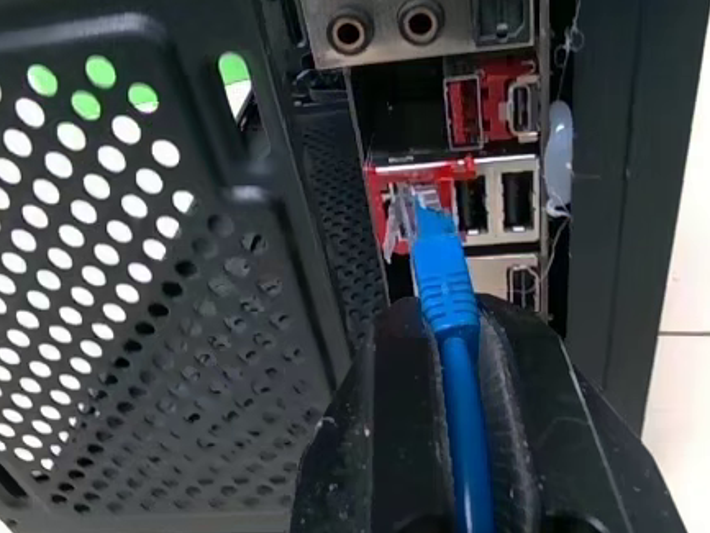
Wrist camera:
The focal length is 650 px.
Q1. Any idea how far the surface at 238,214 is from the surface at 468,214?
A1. Approx. 4.3 cm

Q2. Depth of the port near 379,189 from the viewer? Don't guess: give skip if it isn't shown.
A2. Approx. 12.0 cm

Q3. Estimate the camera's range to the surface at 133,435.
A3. Approx. 16.9 cm

